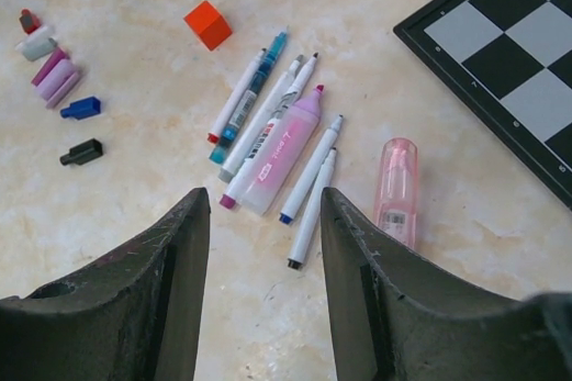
Q1. The pink marker width, in cm?
A1. 2.5 cm.

Q2. Measure the pens at pixel (x=273, y=131) to the red cube at pixel (x=208, y=23), straight line. I need it in cm.
A2. 10.8 cm.

Q3. Which one is deeper in the image, the caps or the pink marker?
A3. The caps.

Q4. Need to know how long the pink marker is before moving on. I need it in cm.
A4. 10.0 cm.

